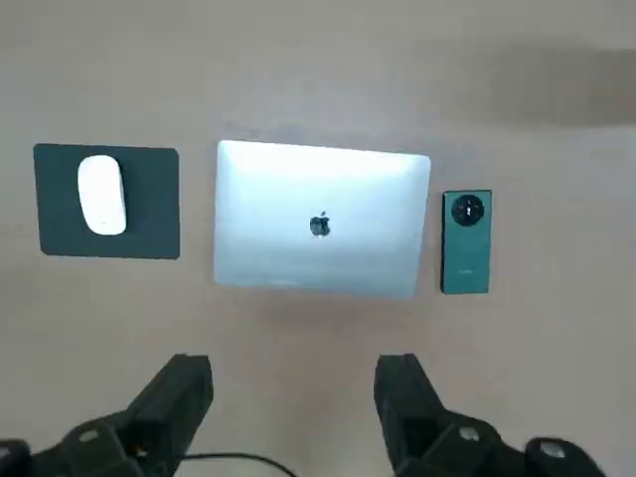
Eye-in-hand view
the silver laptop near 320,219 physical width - 206 mm.
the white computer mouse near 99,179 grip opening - 59 mm.
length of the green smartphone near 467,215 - 156 mm.
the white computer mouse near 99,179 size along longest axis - 114 mm.
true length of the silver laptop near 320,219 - 302 mm.
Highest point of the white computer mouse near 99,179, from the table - 25 mm.
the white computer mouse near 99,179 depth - 531 mm.
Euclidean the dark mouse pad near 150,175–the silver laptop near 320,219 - 255 mm.
